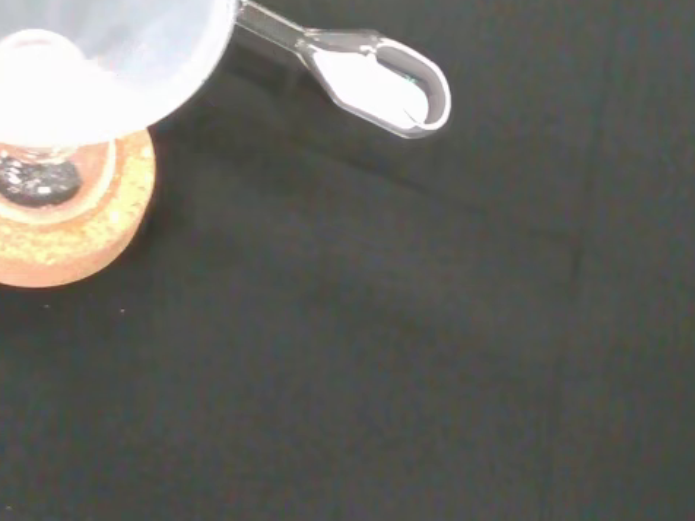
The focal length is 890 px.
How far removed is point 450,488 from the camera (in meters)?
0.365

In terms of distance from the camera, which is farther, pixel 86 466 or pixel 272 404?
pixel 272 404

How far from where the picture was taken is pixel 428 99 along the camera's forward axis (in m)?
0.405

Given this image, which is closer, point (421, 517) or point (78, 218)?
point (78, 218)

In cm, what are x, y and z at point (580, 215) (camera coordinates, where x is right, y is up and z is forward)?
(11.3, 2.2, 42.9)

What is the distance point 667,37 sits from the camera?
1.588 feet

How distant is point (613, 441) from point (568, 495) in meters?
0.036

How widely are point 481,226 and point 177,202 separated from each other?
0.451ft

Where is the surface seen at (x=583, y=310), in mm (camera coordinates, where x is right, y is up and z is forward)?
(111, -23, 414)

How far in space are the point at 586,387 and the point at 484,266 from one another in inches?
2.88

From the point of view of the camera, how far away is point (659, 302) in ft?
1.416

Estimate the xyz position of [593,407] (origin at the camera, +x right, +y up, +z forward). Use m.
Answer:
(0.112, -0.067, 0.401)

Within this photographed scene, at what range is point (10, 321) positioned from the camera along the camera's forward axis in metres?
0.324

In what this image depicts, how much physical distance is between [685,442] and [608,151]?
14.8 centimetres

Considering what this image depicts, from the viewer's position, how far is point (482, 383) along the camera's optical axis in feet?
1.261

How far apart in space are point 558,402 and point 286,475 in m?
0.131

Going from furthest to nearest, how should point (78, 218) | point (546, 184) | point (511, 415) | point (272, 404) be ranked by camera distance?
1. point (546, 184)
2. point (511, 415)
3. point (272, 404)
4. point (78, 218)

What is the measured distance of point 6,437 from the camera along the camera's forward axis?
313 millimetres

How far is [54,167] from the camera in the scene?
12.40 inches

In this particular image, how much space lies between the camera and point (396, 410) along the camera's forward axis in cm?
36.6

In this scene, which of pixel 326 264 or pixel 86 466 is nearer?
pixel 86 466

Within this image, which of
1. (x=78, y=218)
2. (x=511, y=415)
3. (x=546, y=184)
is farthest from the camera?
(x=546, y=184)

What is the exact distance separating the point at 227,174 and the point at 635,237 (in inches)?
8.06
